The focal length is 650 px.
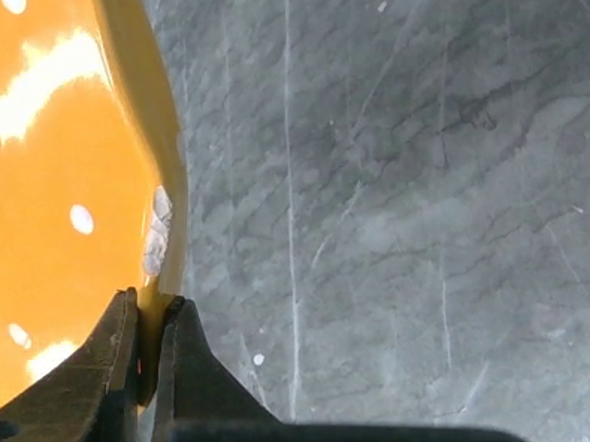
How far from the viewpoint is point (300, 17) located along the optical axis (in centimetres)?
27.5

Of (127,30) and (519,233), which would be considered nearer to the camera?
(127,30)

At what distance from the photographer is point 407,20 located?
241 millimetres

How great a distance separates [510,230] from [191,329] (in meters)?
0.14

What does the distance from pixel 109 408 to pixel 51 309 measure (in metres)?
0.10

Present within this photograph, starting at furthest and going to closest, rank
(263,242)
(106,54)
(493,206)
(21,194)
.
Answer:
(263,242) > (493,206) > (21,194) > (106,54)

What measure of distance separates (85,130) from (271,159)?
0.16m

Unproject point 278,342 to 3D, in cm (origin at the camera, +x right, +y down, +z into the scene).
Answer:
(-0.9, 5.8, 30.9)

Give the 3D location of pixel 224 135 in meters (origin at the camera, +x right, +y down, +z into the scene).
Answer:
(-0.035, -0.042, 0.319)

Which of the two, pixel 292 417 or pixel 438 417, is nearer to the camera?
pixel 438 417

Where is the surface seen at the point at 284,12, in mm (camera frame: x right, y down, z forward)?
(-5, -89, 281)

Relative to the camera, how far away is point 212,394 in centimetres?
8.6

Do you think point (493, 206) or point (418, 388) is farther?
point (418, 388)

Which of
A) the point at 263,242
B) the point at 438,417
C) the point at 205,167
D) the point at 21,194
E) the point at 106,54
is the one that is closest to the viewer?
the point at 106,54

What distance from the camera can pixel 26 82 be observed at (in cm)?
15.1

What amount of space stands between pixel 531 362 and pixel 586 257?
4.0 cm

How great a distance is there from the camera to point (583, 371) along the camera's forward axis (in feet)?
0.70

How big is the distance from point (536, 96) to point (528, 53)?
0.045 ft

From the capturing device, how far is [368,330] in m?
0.27

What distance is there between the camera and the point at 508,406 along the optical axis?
0.763 ft

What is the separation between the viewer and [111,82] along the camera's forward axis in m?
0.12

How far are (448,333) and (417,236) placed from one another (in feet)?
0.12

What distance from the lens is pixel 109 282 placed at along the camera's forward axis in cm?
15.6
